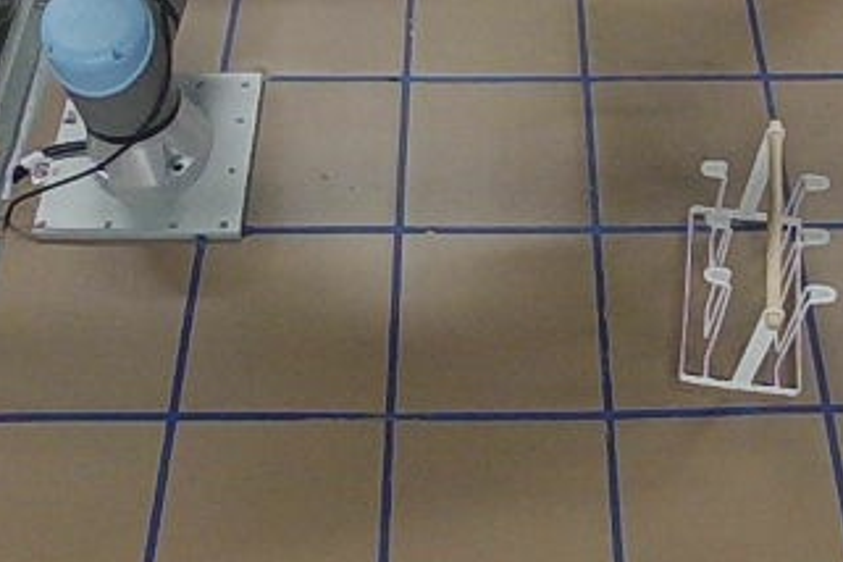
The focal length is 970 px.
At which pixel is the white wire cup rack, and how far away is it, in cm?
(741, 261), 115.2 cm
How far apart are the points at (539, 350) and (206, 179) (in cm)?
46.9
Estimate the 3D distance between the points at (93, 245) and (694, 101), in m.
0.780
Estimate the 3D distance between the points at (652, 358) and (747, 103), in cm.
39.6
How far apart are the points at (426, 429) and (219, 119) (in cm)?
49.8
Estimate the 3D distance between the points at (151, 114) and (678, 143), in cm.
64.2
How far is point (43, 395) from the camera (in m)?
1.074
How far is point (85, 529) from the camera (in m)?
1.003
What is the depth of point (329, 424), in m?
1.056
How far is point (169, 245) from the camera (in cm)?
117.2
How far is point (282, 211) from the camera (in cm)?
119.4
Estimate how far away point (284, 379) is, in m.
1.086
